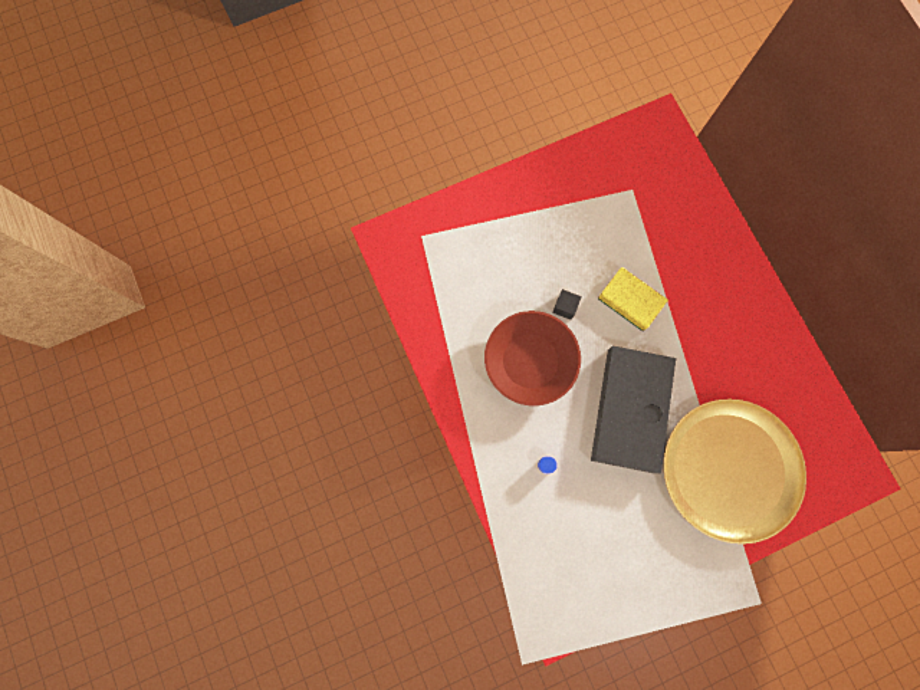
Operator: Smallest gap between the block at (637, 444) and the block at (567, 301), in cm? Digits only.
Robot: 7.6
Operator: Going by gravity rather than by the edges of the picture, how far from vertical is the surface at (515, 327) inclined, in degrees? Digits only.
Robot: 43
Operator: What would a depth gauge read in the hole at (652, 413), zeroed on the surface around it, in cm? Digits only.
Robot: 0.4
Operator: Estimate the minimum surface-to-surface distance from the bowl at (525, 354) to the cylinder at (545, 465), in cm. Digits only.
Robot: 7.7
